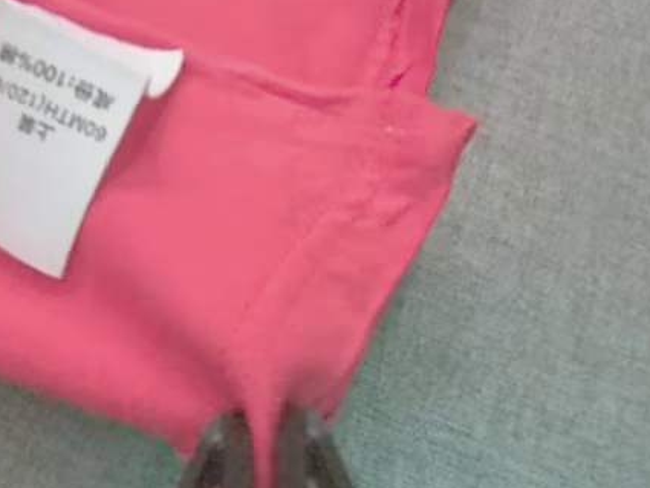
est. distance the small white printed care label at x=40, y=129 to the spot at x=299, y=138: 1.8 inches
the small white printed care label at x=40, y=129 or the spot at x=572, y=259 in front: the small white printed care label at x=40, y=129
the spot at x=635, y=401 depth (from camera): 5.8 inches
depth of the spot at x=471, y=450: 5.3 inches
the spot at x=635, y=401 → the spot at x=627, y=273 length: 1.2 inches
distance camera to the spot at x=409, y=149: 5.7 inches
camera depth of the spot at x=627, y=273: 6.5 inches
